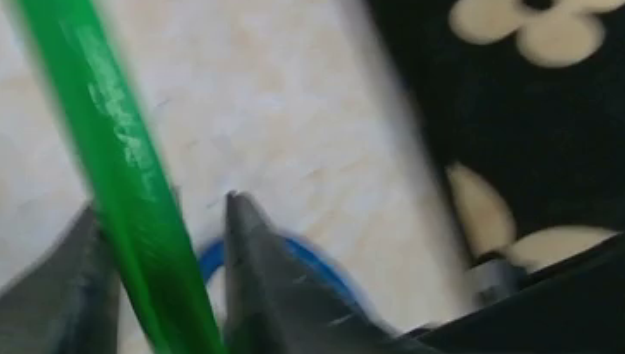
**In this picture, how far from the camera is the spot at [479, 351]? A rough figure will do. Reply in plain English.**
From where the picture was taken, the spot at [479, 351] is about 169 mm away.

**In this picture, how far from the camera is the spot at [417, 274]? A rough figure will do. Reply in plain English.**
From where the picture was taken, the spot at [417, 274] is about 569 mm away.

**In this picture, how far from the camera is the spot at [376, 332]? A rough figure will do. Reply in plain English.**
From where the picture was taken, the spot at [376, 332] is about 84 mm away.

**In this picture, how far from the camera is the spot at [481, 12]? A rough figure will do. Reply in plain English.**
From where the picture was taken, the spot at [481, 12] is about 577 mm away.

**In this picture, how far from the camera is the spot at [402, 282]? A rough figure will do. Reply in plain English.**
From where the picture was taken, the spot at [402, 282] is about 547 mm away.

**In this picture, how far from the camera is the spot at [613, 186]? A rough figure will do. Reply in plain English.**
From where the picture was taken, the spot at [613, 186] is about 559 mm away.

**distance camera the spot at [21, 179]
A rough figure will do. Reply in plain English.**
The range from the camera to the spot at [21, 179] is 312 mm.

